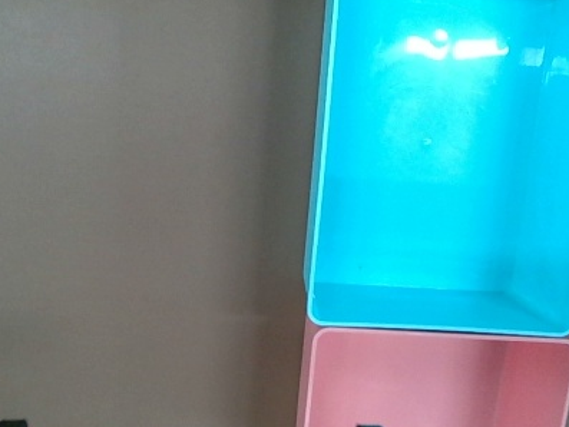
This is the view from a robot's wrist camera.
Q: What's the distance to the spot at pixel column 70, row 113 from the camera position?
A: About 530 millimeters.
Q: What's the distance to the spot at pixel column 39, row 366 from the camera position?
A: About 565 millimeters.
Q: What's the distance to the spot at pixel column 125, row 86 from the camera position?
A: About 532 millimeters.
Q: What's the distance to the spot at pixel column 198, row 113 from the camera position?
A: About 543 millimeters.
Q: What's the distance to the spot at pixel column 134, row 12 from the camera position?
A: About 522 millimeters.
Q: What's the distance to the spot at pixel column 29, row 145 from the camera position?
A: About 530 millimeters.
